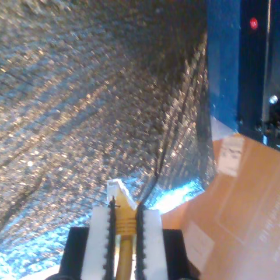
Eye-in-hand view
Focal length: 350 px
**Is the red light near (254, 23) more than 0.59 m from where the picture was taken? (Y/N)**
N.

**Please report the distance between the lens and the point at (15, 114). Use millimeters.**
292 mm.

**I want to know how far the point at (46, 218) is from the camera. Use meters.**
0.324 m.

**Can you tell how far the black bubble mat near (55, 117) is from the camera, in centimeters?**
30.8 cm.

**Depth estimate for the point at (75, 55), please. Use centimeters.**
30.5 cm.

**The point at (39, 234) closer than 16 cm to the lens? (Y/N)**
N.

